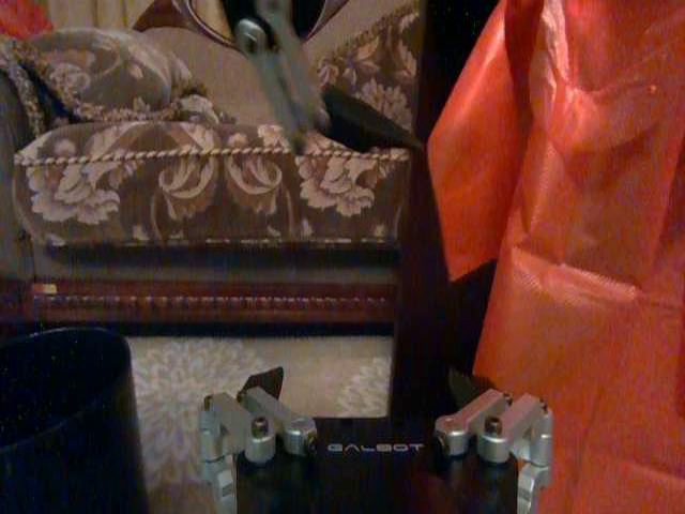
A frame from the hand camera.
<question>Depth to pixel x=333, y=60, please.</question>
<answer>approximately 145.0 centimeters</answer>
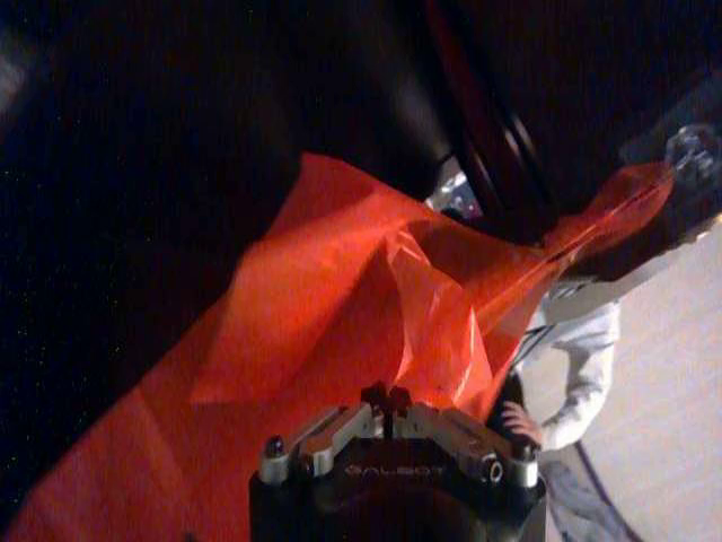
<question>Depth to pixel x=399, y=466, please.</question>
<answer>approximately 13.2 centimeters</answer>
